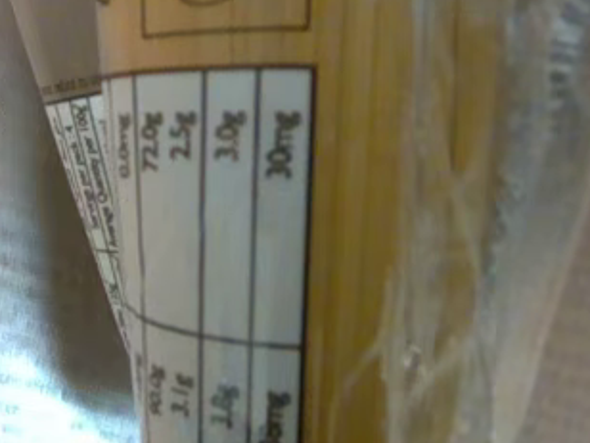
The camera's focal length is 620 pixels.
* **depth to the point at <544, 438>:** 12 cm
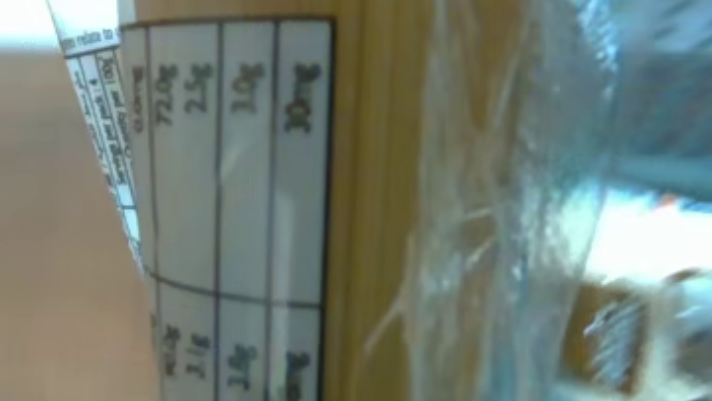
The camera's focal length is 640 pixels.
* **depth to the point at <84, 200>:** 52 cm
